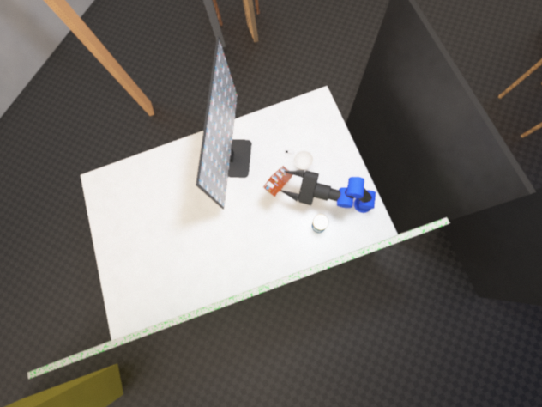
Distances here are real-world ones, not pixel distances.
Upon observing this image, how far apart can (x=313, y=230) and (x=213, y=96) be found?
75.5cm

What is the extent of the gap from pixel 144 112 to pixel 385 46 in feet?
6.986

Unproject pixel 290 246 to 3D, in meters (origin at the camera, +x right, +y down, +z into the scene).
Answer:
(0.095, 0.209, 1.373)

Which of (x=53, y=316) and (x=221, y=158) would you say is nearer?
(x=221, y=158)

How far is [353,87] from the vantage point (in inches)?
97.46

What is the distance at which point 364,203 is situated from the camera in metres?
1.269

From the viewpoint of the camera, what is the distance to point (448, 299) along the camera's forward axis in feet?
6.605

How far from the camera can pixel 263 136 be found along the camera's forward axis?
1.524 m

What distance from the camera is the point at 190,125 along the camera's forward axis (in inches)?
98.80

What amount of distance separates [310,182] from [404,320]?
145.5 cm

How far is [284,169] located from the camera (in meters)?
1.315

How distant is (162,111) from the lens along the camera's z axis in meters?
2.568

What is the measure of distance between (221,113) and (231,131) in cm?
19.8

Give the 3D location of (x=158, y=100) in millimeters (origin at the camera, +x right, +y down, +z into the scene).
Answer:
(-1050, -963, 2600)

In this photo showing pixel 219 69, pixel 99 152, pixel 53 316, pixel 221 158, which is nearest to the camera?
pixel 219 69

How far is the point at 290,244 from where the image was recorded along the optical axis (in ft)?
4.513

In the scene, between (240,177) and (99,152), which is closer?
(240,177)
